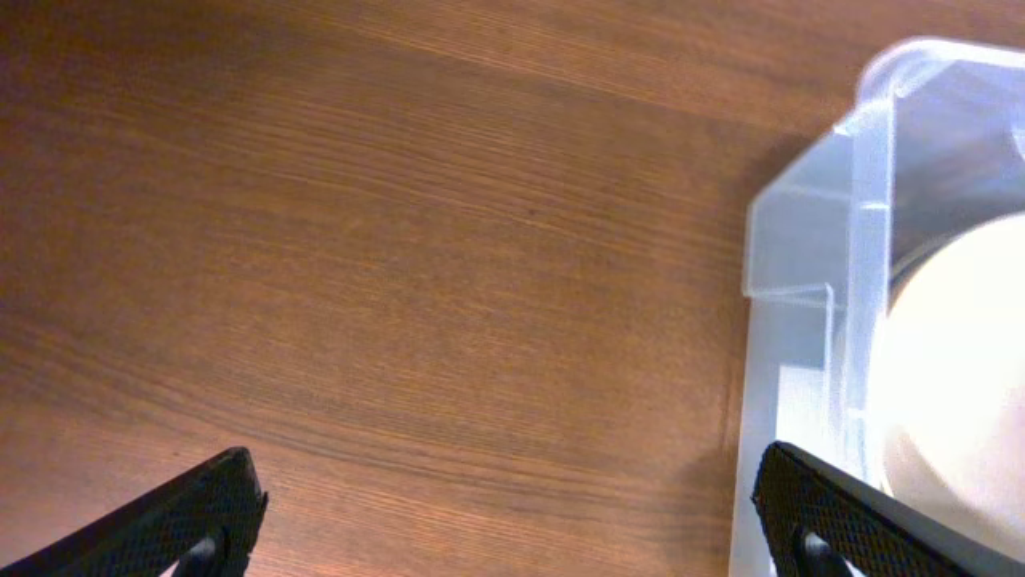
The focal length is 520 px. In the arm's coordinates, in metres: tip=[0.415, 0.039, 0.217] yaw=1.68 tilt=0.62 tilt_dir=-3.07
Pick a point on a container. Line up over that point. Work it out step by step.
Container: pixel (908, 175)
Going straight down, the gripper lands at: (501, 403)
Gap right in the image ~ 0.233 m
Gap up in the image ~ 0.134 m
Image right, in the arm's axes = (cos(yaw), sin(yaw)) = (cos(1.68), sin(1.68)) = (-0.109, 0.994)
Image up, in the arm's axes = (-sin(yaw), cos(yaw)) = (-0.994, -0.109)
Move = gap right * image right + gap up * image up = 0.233 * (-0.109, 0.994) + 0.134 * (-0.994, -0.109) = (-0.159, 0.217) m
Goal = tip + move = (0.415, 0.039) + (-0.159, 0.217) = (0.256, 0.256) m
Distance to move = sqrt((-0.159)**2 + 0.217**2) = 0.269 m
Lined up already (within 0.02 m)? 0.269 >= 0.02, so no
